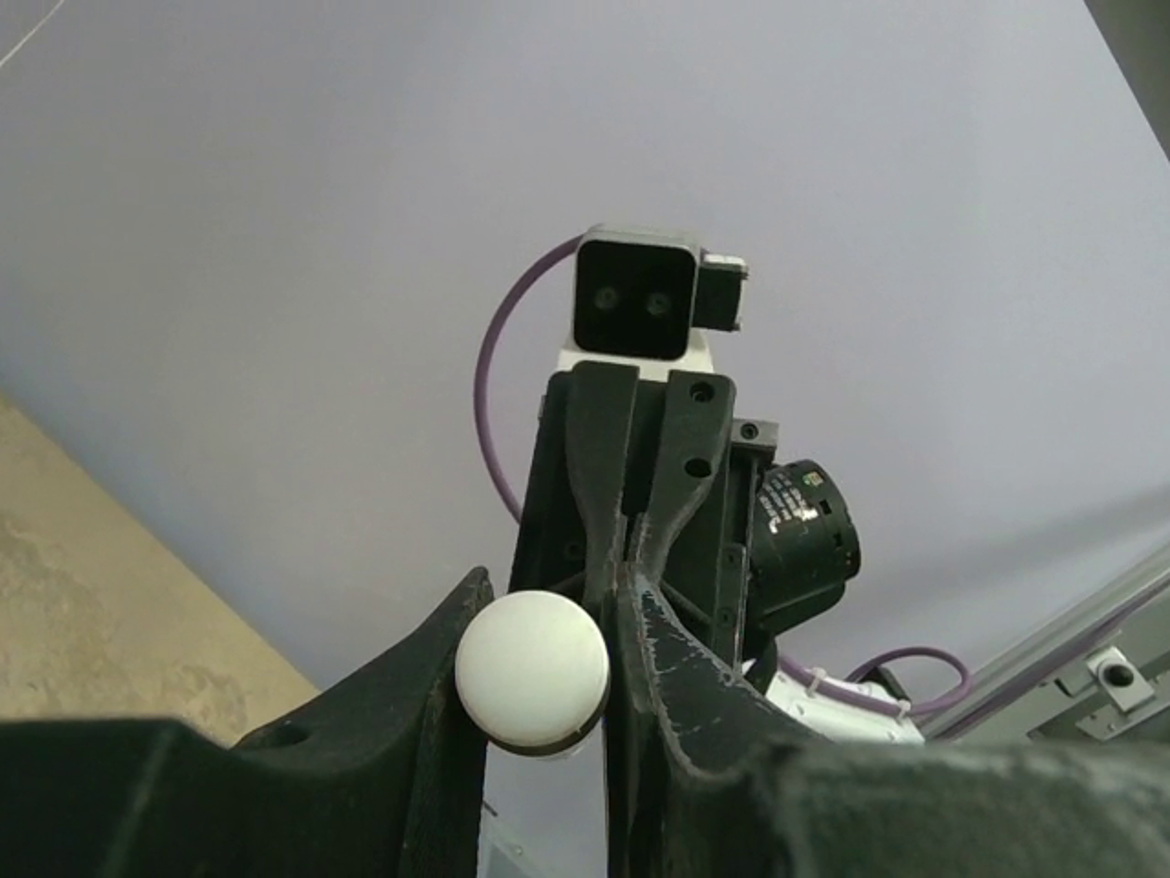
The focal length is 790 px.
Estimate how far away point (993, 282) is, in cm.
71.1
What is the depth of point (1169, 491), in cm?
77.8
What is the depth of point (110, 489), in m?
0.73
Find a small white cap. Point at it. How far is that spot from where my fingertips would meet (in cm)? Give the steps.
Where the fingertips would meet: at (562, 575), depth: about 14.8 cm
Small white cap: at (531, 648), depth: about 9.3 cm
Forward = object depth - fingertip depth = 9.3 - 14.8 = -5.5 cm
Right of the fingertips: about -0.1 cm
Down from the fingertips: about 0.0 cm
Distance = sqrt(forward^2 + right^2 + down^2) = sqrt((-5.5)^2 + (-0.1)^2 + 0.0^2) = 5.5 cm
